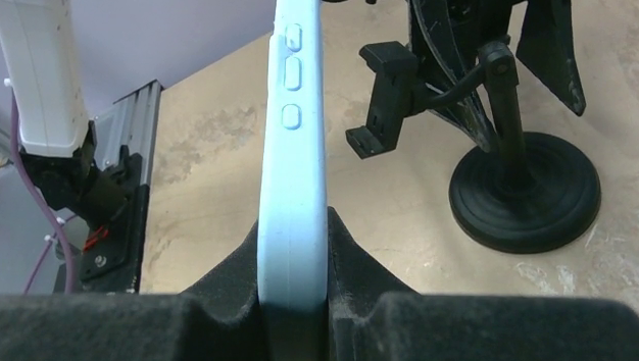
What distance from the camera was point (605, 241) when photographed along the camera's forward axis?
32.4cm

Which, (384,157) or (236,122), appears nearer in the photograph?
(384,157)

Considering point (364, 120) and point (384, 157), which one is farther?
point (364, 120)

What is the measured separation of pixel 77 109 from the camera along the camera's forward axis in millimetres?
458

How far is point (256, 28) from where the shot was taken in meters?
0.741

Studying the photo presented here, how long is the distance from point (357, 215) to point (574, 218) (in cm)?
18.0

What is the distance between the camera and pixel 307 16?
11.1 centimetres

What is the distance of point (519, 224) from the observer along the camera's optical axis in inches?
13.39

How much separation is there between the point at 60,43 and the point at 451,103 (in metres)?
0.341

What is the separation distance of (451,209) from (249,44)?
48.6 centimetres

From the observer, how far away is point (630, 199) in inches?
13.14

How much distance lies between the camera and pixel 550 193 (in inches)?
13.56

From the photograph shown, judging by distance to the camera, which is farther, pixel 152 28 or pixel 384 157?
pixel 152 28

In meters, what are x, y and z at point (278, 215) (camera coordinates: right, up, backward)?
(-0.008, -0.006, -0.082)

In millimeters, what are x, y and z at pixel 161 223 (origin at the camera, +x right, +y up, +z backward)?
(-197, -54, -547)

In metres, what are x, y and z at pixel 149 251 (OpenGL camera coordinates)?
(-0.204, -0.085, -0.525)

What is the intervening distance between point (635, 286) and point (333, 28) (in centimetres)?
49.5

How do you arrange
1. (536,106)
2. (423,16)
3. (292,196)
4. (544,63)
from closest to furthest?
(292,196), (423,16), (544,63), (536,106)

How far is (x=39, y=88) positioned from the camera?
0.412 meters

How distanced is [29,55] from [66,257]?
0.253 m

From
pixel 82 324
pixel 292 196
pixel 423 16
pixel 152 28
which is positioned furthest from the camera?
pixel 152 28

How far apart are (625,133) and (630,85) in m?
0.055

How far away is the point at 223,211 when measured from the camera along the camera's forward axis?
1.687 feet
